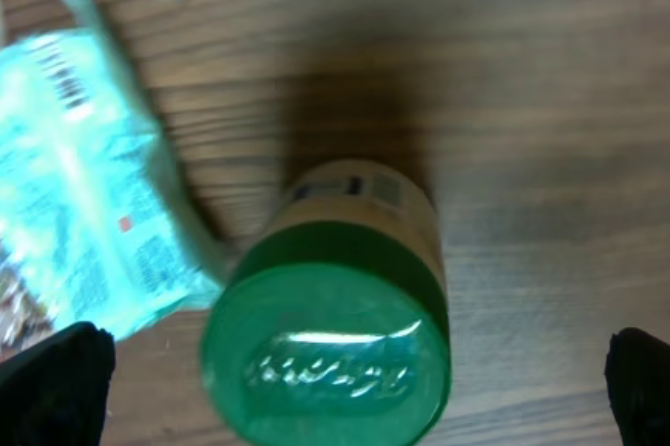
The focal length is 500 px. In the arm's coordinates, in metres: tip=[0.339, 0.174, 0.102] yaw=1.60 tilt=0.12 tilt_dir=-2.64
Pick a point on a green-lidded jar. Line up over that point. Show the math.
Green-lidded jar: pixel (328, 375)
Where the gripper would land: (375, 277)
Gap right in the image ≈ -0.011 m
Gap up in the image ≈ -0.026 m
Image right, in the arm's axes = (cos(yaw), sin(yaw)) = (cos(1.60), sin(1.60)) = (-0.029, 1.000)
Image up, in the arm's axes = (-sin(yaw), cos(yaw)) = (-1.000, -0.029)
Move = gap right × image right + gap up × image up = -0.011 × (-0.029, 1.000) + (-0.026) × (-1.000, -0.029) = (0.026, -0.010) m
Target = tip + move = (0.339, 0.174) + (0.026, -0.010) = (0.365, 0.164) m
Length of the move = √(0.026² + (-0.010)²) = 0.028 m
Lined up before moving (within 0.02 m)? 0.028 ≥ 0.02, so no
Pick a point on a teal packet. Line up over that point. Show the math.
Teal packet: pixel (42, 128)
Where the gripper would land: (375, 277)
Gap right in the image ≈ -0.124 m
Gap up in the image ≈ 0.019 m
Image right, in the arm's axes = (cos(yaw), sin(yaw)) = (cos(1.60), sin(1.60)) = (-0.029, 1.000)
Image up, in the arm's axes = (-sin(yaw), cos(yaw)) = (-1.000, -0.029)
Move = gap right × image right + gap up × image up = -0.124 × (-0.029, 1.000) + 0.019 × (-1.000, -0.029) = (-0.015, -0.125) m
Target = tip + move = (0.339, 0.174) + (-0.015, -0.125) = (0.324, 0.049) m
Length of the move = √((-0.015)² + (-0.125)²) = 0.126 m
Lined up before moving (within 0.02 m)? 0.126 ≥ 0.02, so no
